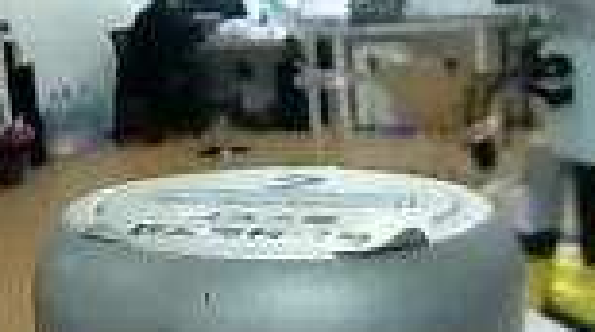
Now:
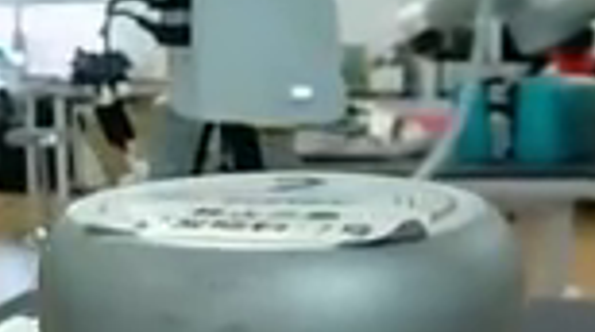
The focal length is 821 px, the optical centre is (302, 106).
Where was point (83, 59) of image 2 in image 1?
[359, 0]
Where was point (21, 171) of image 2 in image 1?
[304, 111]
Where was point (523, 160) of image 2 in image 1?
out of view
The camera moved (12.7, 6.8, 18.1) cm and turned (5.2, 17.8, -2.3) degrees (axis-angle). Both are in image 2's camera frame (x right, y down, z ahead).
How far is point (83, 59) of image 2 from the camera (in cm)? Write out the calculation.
In image 1: (359, 0)
Lens distortion: too large to triangulate
Depth ≈ 508.3 cm
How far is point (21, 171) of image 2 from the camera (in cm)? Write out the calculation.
In image 1: (304, 111)
Lens distortion: too large to triangulate
Depth ≈ 516.7 cm
